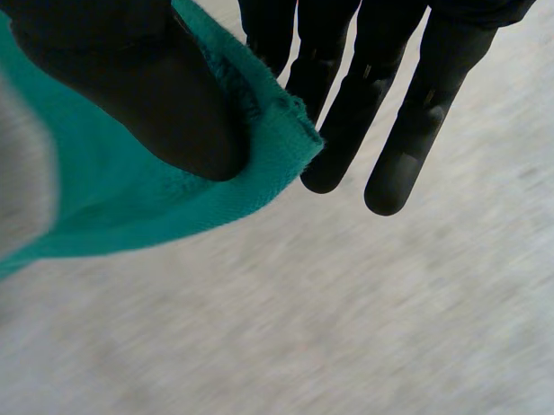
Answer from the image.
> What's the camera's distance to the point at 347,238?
Around 506 mm
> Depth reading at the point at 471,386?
Around 521 mm
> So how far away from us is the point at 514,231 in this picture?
Around 543 mm
